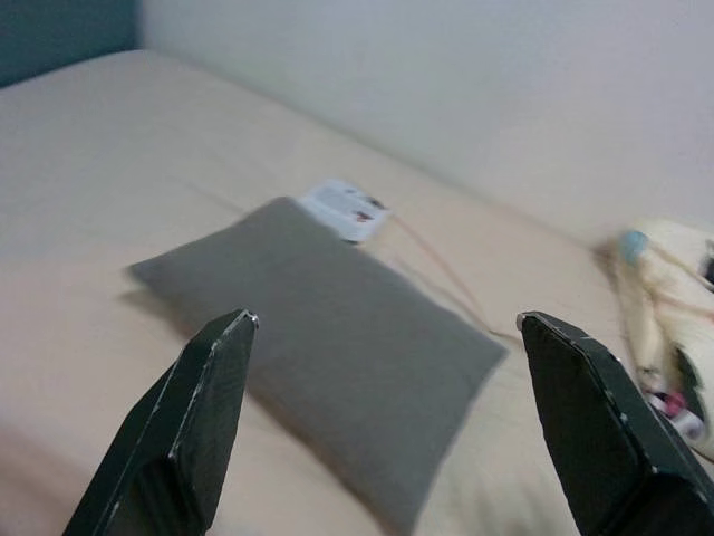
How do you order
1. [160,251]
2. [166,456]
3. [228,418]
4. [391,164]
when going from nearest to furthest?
1. [166,456]
2. [228,418]
3. [160,251]
4. [391,164]

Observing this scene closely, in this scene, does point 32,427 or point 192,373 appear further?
point 32,427

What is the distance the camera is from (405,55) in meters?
0.921

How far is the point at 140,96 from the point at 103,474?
1.008 meters

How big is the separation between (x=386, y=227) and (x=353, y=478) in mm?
494

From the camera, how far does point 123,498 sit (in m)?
0.061

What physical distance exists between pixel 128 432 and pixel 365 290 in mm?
529

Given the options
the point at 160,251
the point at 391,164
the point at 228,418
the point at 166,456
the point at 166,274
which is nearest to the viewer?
the point at 166,456

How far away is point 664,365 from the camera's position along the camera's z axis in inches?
30.18

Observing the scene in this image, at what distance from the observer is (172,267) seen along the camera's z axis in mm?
527

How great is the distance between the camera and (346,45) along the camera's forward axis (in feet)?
3.093

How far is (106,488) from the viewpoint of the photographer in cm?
6.2

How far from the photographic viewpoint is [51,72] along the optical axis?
86.8 cm

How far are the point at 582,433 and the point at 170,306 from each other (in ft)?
1.655

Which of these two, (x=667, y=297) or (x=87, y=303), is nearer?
(x=87, y=303)

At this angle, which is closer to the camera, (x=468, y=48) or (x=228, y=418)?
(x=228, y=418)

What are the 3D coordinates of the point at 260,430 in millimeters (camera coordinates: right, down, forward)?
(-107, 174, 483)

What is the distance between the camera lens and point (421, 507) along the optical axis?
44.5 centimetres

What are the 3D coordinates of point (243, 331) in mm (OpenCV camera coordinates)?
(-27, 15, 105)

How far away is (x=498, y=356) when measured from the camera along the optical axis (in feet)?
1.983

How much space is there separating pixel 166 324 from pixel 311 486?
0.255m

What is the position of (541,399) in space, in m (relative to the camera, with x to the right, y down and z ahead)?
(0.041, 0.030, 0.102)

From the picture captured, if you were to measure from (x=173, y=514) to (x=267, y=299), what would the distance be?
47.4 centimetres
